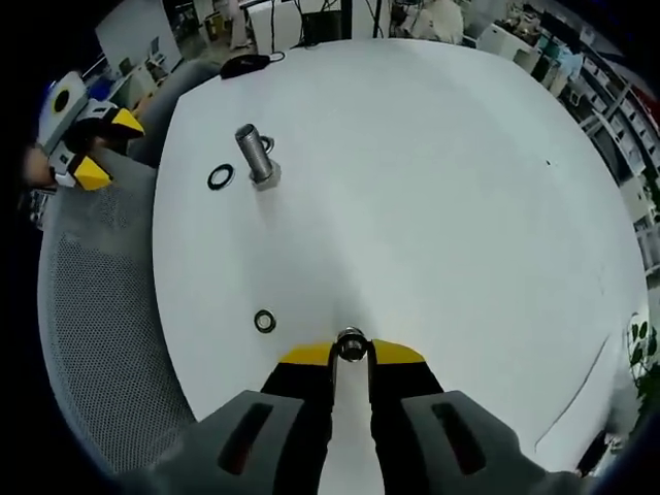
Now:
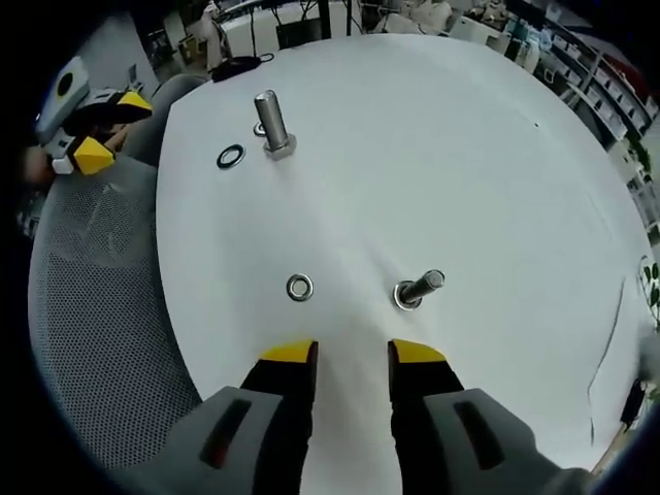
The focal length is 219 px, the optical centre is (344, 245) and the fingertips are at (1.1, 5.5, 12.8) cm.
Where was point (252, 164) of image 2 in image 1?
[238, 189]
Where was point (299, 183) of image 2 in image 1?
[281, 214]
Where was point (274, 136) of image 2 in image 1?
[258, 167]
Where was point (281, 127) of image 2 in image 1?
[264, 160]
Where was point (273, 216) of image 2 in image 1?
[251, 249]
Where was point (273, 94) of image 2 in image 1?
[255, 130]
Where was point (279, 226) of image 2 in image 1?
[255, 261]
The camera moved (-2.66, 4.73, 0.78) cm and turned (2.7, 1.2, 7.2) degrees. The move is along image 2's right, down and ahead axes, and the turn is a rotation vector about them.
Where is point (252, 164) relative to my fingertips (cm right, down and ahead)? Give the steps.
In image 1: (238, 189)
Lens distortion: too large to triangulate
Depth ≈ 19.4 cm
Right of the camera ≈ -9.2 cm
Down from the camera ≈ -8.2 cm
From the fingertips = (right, down, depth) − fingertips = (-9.2, -8.2, 19.4) − (1.1, 5.5, 12.8) = (-10.3, -13.7, 6.6) cm
Would the fingertips close on that exact spot? no
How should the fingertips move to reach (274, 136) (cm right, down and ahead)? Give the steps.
In image 1: (258, 167)
Lens distortion: too large to triangulate
Depth ≈ 17.4 cm
Right of the camera ≈ -6.3 cm
Down from the camera ≈ -10.0 cm
From the fingertips = (right, down, depth) − fingertips = (-6.3, -10.0, 17.4) − (1.1, 5.5, 12.8) = (-7.4, -15.5, 4.6) cm
Would the fingertips close on that exact spot? no
